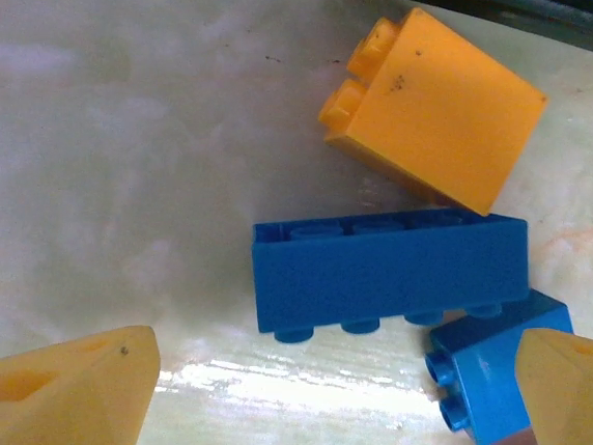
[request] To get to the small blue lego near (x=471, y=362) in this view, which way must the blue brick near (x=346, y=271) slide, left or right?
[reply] right
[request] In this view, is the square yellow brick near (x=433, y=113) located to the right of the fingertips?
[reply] yes
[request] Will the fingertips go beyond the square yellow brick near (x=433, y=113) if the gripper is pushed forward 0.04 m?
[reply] yes
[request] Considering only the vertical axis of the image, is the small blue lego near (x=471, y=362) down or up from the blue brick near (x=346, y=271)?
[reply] down
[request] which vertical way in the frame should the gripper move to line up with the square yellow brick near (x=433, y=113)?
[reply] up
